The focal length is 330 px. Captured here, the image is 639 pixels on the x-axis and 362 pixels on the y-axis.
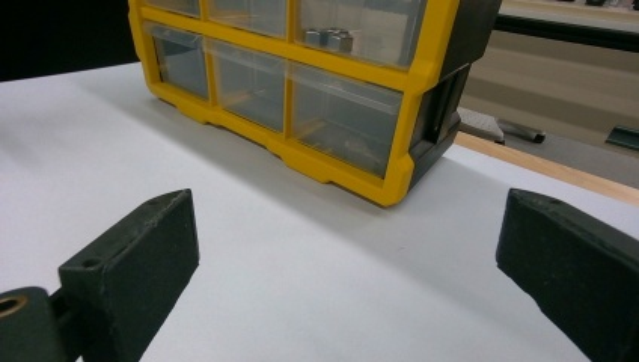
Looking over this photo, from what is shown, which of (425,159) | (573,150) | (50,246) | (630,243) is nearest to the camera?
(630,243)

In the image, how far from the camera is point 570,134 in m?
1.135

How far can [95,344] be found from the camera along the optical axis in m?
0.061

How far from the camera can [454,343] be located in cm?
19.2

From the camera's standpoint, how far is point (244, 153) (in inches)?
14.15

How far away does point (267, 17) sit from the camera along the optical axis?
0.971ft

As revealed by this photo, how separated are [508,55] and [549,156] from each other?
0.779m

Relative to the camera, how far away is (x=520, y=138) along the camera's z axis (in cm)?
174.1

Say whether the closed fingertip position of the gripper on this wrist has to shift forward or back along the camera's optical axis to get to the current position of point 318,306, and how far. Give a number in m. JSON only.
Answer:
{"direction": "forward", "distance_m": 0.094}

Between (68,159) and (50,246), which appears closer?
(50,246)

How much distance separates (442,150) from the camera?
34.0cm

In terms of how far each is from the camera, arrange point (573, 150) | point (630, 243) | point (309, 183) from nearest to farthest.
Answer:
1. point (630, 243)
2. point (309, 183)
3. point (573, 150)

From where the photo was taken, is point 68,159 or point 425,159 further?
point 68,159

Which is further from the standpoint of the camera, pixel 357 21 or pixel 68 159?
pixel 68 159

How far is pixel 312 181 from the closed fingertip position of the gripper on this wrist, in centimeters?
21.1

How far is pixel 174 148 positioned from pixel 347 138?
7.61 inches

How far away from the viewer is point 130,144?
358mm

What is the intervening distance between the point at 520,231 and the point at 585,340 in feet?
0.087

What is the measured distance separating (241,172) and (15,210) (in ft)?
0.595

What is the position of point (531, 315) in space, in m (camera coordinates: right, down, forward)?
(0.138, 0.088, 0.211)

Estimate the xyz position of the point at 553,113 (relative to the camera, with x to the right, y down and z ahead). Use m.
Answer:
(0.824, -0.235, 1.139)

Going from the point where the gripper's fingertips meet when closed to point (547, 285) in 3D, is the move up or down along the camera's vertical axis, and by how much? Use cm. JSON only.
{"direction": "down", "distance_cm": 1.9}

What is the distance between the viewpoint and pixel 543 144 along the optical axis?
5.649 ft

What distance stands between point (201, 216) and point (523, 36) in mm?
1252

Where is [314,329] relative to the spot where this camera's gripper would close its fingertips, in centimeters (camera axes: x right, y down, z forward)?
(-1.2, 8.1, 8.1)

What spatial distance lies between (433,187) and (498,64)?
1.090 m

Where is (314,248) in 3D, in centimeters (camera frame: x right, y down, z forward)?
(-0.3, 5.1, 24.9)
